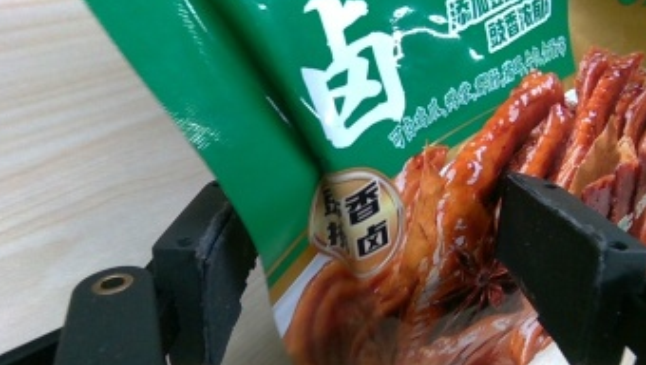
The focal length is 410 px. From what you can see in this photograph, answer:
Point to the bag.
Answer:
[367, 90]

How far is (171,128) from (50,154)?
0.042 meters

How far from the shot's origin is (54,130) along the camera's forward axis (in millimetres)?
153

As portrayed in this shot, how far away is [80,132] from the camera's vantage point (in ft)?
0.509

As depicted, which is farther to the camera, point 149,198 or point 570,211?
point 149,198

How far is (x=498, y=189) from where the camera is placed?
90mm

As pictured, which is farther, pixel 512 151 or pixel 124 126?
pixel 124 126

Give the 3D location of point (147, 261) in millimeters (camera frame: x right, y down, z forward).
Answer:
(-57, 26, 137)

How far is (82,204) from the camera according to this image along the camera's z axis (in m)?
0.141

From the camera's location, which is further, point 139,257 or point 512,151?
point 139,257

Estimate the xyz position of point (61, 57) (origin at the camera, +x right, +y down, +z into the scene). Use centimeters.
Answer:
(-10.6, -5.1, 17.0)

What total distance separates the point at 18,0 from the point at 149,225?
0.400ft

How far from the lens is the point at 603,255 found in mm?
66

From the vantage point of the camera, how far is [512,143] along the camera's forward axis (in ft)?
0.293

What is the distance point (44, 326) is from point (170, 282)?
0.076m

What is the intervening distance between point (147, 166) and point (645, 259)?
149 millimetres

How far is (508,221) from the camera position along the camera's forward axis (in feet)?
0.291

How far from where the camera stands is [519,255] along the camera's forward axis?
87 millimetres
